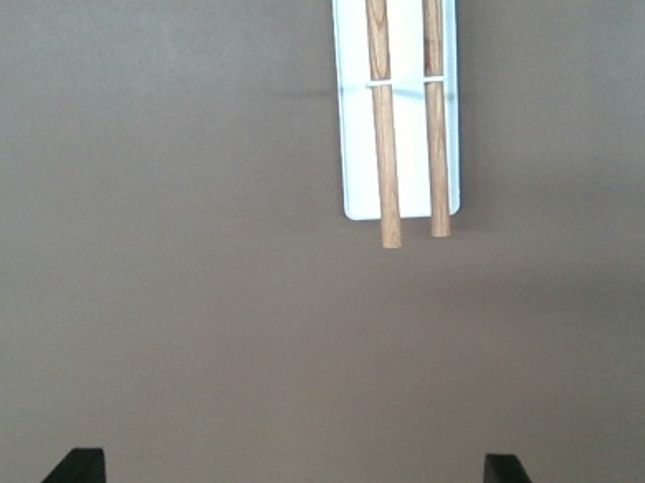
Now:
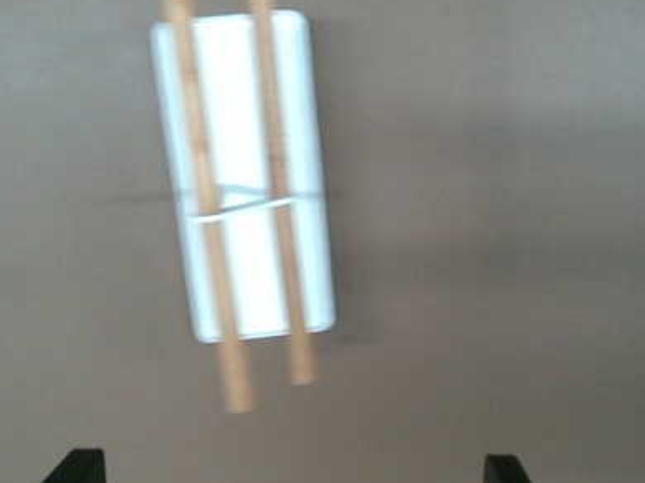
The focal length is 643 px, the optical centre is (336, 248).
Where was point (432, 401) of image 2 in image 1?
[541, 288]
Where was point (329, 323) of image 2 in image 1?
[456, 209]
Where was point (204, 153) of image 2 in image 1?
[383, 29]
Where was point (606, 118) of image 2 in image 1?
out of view
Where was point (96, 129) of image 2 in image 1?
[277, 34]
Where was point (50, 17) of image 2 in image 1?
out of view
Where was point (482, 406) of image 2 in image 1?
[586, 297]
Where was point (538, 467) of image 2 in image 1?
[634, 359]
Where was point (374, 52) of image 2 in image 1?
out of view
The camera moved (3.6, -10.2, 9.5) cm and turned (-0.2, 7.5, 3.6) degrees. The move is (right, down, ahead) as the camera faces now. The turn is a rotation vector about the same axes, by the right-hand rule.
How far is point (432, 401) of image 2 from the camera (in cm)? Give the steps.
In image 1: (541, 288)
Lens distortion: small
Without the rotation = (541, 288) rotated by (0.2, -7.5, -3.6) degrees = (453, 275)
Shift in y = 275 − 401 = -126 px
Pixels from centre = 275 − 248 = 27 px
Depth = (focal length × move down − pixels from centre × move ahead) / shift = (643 × (-10.2) − 27 × 9.5) / (-126) = (-6558.6 − 256.5) / (-126) = -6815.1 / (-126) = 54.1 cm
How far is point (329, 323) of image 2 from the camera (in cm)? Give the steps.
In image 1: (456, 209)
Lens distortion: small
Without the rotation = (456, 209) rotated by (0.2, -7.5, -3.6) degrees = (368, 203)
Shift in y = 203 − 323 = -120 px
Pixels from centre = 203 − 248 = -45 px
Depth = (focal length × move down − pixels from centre × move ahead) / shift = (643 × (-10.2) − (-45) × 9.5) / (-120) = (-6558.6 − (-427.5)) / (-120) = -6131.1 / (-120) = 51.1 cm
